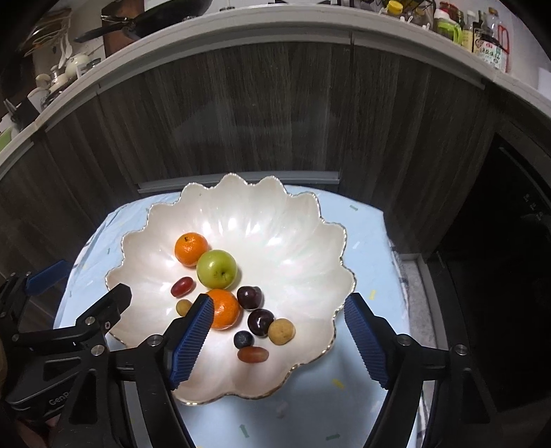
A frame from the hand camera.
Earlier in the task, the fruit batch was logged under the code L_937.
Which is more close to camera, the spot at (456, 191) or the spot at (333, 378)? -> The spot at (333, 378).
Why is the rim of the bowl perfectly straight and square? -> It isn't; the bowl has a wavy, scalloped rim.
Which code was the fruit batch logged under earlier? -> The fruit batch was logged under L_937.
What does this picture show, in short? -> It shows a robot gripper over a bowl of assorted fruit in front of a dark-panelled kitchen counter.
Could you estimate how far the white scalloped bowl at (275, 221) is from the camera? -> 299 millimetres.
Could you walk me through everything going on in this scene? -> A white bowl with a scalloped rim sits on a pale blue covered surface, holding a green apple, two orange fruits and several smaller dark, red and tan ones. Black gripper parts with blue pads reach in from the lower edge. Behind the bowl is a curved counter with dark wood-look panels, with a pan, utensils and bottles on top.
Is the green apple at (216, 269) farther from the camera than the cloth-covered table at (366, 242), or is it the other way around? -> The cloth-covered table.
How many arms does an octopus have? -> Eight arms
